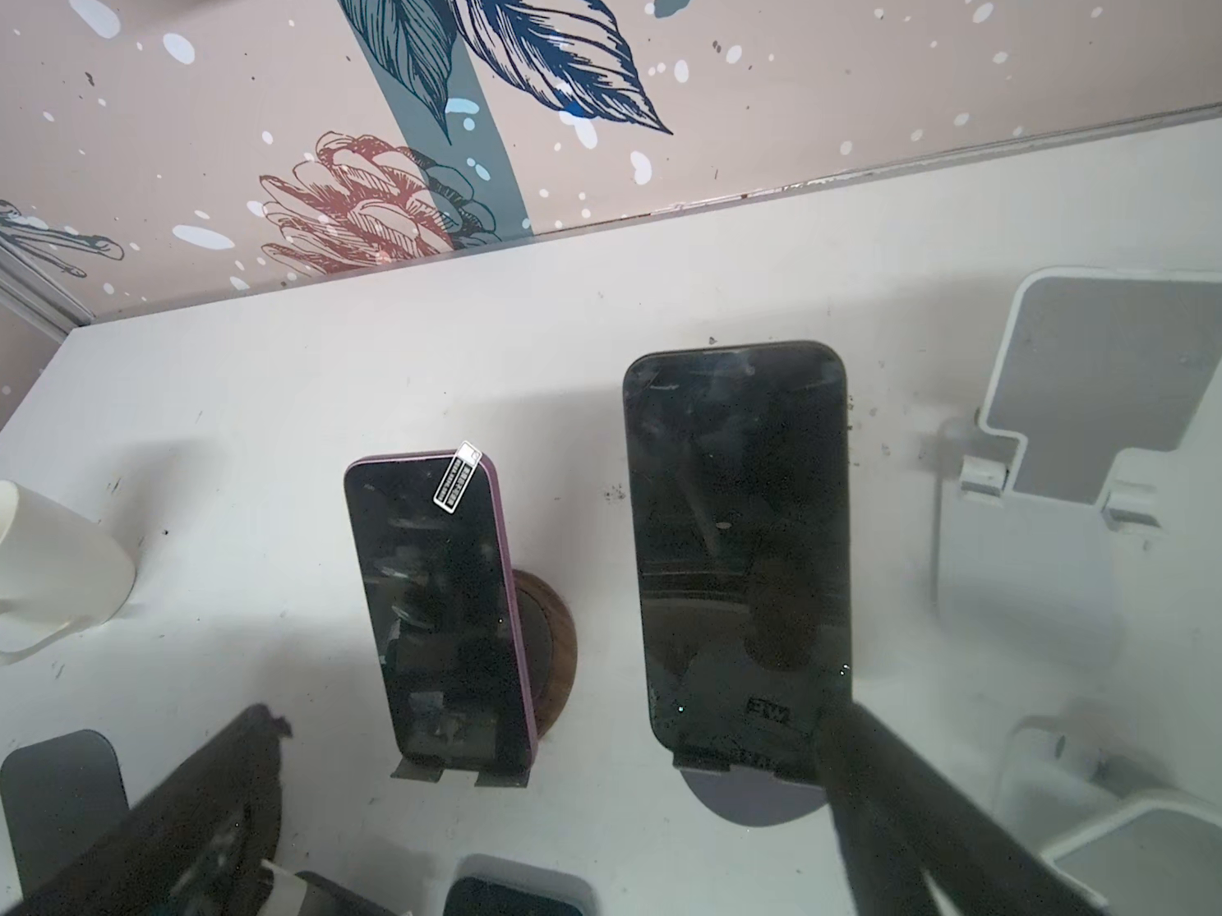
The phone @ (435,554) — real length (m)? 0.144
Can you estimate how far the white mug @ (12,558) is from the phone @ (435,554) (m)? 0.312
Can you tell how far the white mug is from the camera (m)? 0.350
What depth would a depth sensor at the camera report for the phone @ (435,554) (m)? 0.242
